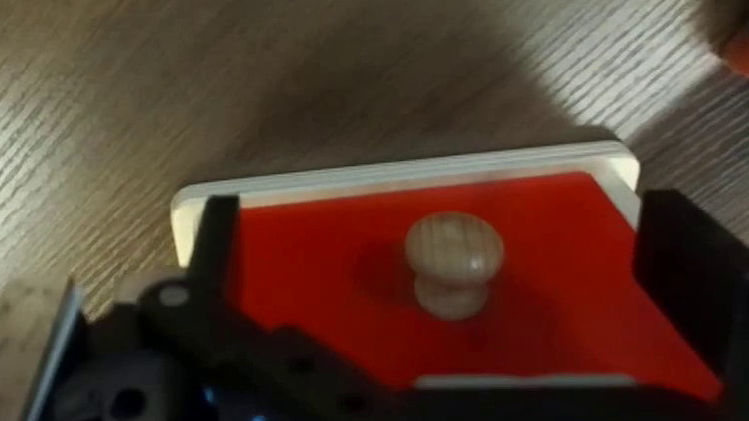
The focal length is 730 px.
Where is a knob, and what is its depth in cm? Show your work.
Location: (454, 251)
Endpoints: (454, 212), (454, 320)
Span in the image = 320 - 212 = 108 px
Physical span ≈ 2.5 cm
Distance from the camera = focal length * physical span / span in the image = 730 * 2.5 / 108 = 16.9 cm
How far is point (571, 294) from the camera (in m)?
0.177
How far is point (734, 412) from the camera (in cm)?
8.0
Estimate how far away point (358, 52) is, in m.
0.206
